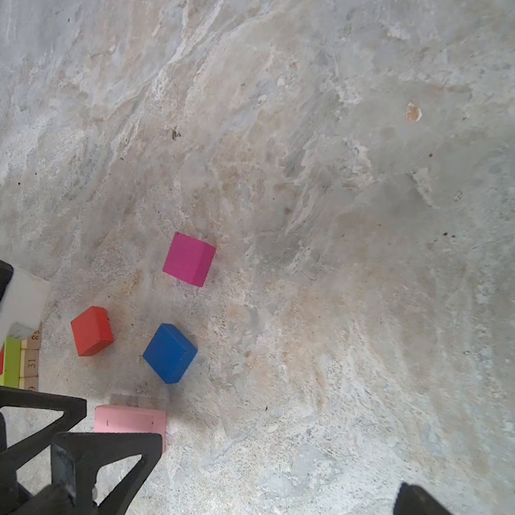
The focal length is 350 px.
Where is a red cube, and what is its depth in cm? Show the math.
Position in the image: (90, 327)
Edges: (73, 335), (110, 326)
Size in the image = √((110 - 73)² + (335 - 326)²) = 38 px
Actual size ≈ 3.3 cm
Depth = focal length · actual size / size in the image = 350 · 3.3 / 38 = 30.4 cm
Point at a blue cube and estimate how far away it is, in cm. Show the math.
Position in the image: (170, 353)
Edges: (152, 337), (185, 370)
Size in the image = √((185 - 152)² + (370 - 337)²) = 47 px
Actual size ≈ 3.3 cm
Depth = focal length · actual size / size in the image = 350 · 3.3 / 47 = 24.6 cm
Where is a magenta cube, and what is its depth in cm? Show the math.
Position in the image: (190, 253)
Edges: (168, 252), (209, 267)
Size in the image = √((209 - 168)² + (267 - 252)²) = 44 px
Actual size ≈ 3.3 cm
Depth = focal length · actual size / size in the image = 350 · 3.3 / 44 = 26.2 cm
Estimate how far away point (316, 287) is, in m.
0.22
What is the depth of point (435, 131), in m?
0.20
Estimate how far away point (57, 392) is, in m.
0.32
